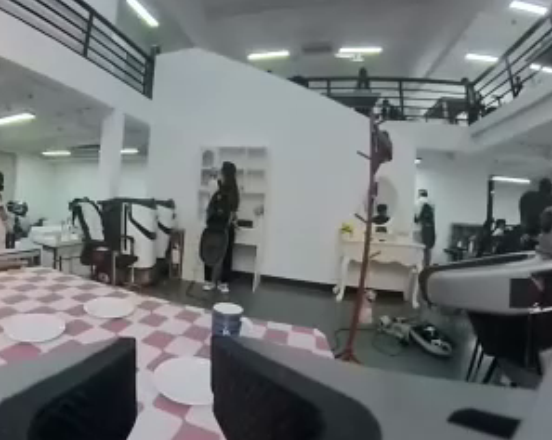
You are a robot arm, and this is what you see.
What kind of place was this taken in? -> A large indoor workspace with a mezzanine
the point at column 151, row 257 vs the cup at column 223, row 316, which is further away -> the point at column 151, row 257
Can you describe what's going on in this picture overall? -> A robot's dark gripper jaws are in the foreground by a table with plates and a mug on a pink and white checked cloth. Beyond it is a large white room with a coat stand, an ornate white dressing table and a person in dark clothes standing near some shelves. An upper level with black railings runs above.
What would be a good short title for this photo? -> Robot gripper at a laid table
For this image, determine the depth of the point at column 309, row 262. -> 403 cm
